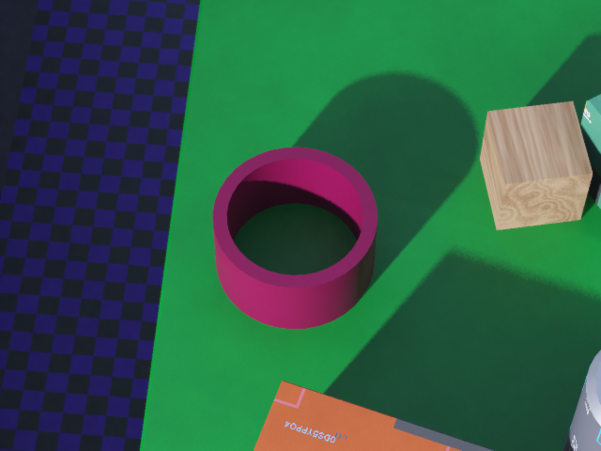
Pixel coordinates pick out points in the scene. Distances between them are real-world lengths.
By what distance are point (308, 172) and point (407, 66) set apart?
123 mm

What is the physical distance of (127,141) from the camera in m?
2.158

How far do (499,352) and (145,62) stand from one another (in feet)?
4.254

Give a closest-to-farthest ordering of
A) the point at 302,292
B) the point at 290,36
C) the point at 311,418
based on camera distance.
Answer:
1. the point at 311,418
2. the point at 302,292
3. the point at 290,36

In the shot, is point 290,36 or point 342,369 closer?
point 342,369

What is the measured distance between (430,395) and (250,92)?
229mm

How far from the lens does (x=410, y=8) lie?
3.666 feet

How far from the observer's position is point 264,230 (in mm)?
1032

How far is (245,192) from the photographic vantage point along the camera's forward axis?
1007 mm

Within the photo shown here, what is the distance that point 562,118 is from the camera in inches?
39.88

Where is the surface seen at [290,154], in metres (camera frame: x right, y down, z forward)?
(-0.006, -0.040, 1.002)

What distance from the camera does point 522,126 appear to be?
1.010m

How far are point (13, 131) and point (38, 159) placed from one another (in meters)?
0.054

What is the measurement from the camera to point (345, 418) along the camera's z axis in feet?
2.919

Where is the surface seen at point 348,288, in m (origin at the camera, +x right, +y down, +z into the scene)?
(0.027, 0.035, 0.982)

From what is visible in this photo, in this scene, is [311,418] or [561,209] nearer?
[311,418]

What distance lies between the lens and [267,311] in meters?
0.986

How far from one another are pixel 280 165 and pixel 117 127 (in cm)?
118.7

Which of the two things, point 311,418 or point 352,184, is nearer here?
point 311,418

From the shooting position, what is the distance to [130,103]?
218.7cm

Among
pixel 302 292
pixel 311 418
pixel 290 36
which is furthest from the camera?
pixel 290 36

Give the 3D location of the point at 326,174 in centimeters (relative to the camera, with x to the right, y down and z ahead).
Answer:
(1.5, -2.9, 100.6)

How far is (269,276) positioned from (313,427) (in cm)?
10.7
